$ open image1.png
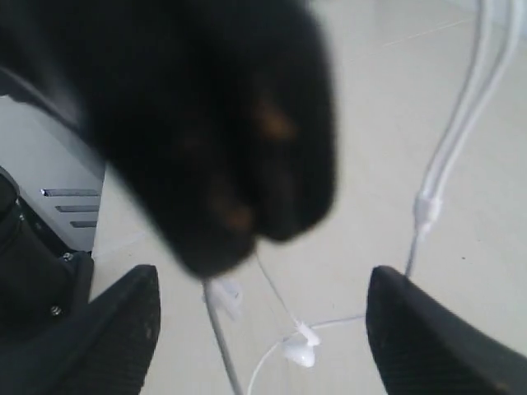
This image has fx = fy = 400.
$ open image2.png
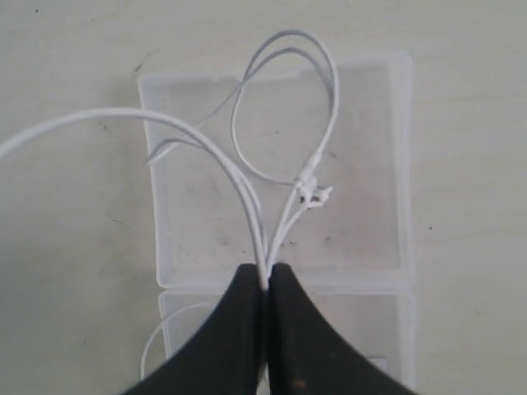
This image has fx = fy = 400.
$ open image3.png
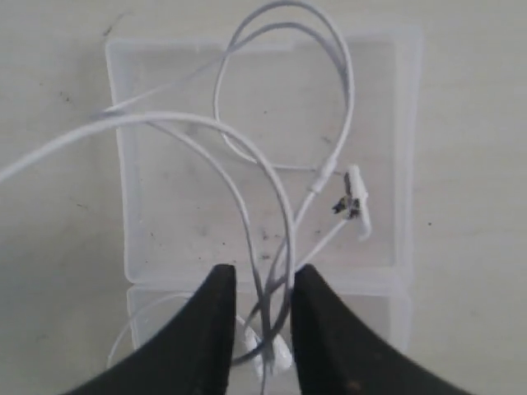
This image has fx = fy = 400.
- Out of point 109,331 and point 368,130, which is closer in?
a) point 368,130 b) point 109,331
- a) point 368,130
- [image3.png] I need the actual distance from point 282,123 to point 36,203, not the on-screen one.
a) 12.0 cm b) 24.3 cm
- a) 12.0 cm
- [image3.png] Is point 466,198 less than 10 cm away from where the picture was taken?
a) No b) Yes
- a) No
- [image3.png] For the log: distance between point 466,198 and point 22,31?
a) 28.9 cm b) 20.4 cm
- b) 20.4 cm
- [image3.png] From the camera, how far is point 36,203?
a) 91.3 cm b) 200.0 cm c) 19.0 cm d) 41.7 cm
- c) 19.0 cm
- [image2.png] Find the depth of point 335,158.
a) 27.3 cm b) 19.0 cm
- b) 19.0 cm
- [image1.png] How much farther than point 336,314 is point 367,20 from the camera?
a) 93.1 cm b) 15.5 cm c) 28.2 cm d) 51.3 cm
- d) 51.3 cm
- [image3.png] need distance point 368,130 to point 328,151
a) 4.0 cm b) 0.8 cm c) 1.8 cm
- c) 1.8 cm
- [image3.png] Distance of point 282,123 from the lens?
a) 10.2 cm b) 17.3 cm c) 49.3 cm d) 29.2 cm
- b) 17.3 cm
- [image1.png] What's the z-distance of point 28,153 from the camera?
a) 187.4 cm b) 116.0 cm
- b) 116.0 cm
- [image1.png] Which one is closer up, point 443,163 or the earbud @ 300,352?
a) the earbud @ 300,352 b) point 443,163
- a) the earbud @ 300,352
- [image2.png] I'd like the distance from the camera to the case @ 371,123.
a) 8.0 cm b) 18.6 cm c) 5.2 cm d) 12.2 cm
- b) 18.6 cm
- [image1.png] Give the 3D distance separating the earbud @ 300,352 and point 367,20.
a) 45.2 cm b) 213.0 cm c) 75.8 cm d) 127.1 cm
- c) 75.8 cm
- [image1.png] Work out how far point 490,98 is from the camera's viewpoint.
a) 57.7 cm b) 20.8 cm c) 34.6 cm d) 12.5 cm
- a) 57.7 cm
